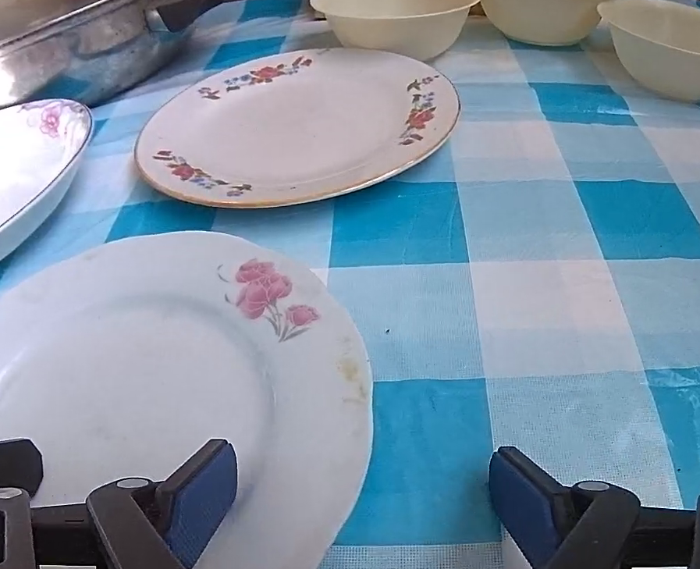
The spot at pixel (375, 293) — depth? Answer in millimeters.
211 mm

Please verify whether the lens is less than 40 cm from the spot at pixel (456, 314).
Yes

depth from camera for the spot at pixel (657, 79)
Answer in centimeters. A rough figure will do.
30 cm

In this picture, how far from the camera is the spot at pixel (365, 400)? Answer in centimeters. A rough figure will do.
16 cm

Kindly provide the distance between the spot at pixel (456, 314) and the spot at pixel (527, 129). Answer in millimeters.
136 mm

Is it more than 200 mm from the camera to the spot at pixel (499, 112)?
Yes

